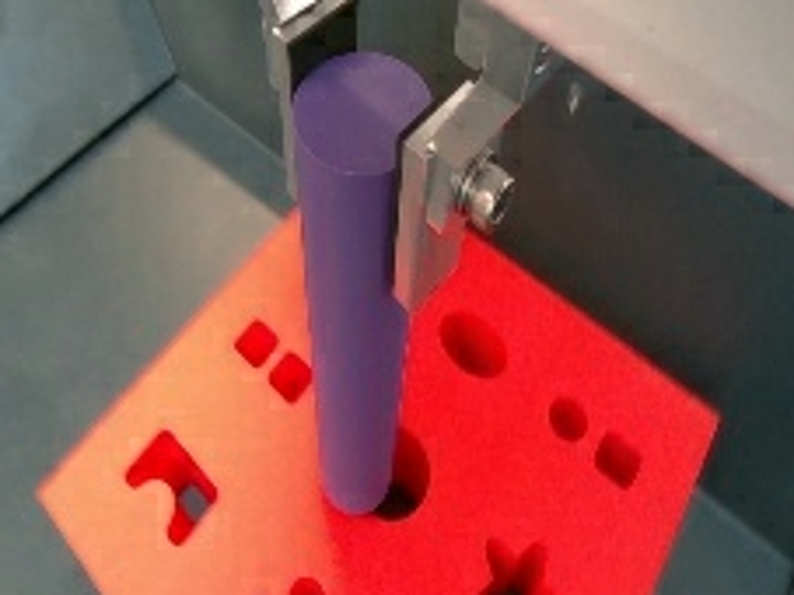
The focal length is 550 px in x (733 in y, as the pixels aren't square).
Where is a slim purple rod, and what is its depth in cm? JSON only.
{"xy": [351, 113], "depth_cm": 12.7}
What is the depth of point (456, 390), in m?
0.27
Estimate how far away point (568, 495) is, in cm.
24.4
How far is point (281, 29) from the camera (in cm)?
13.1
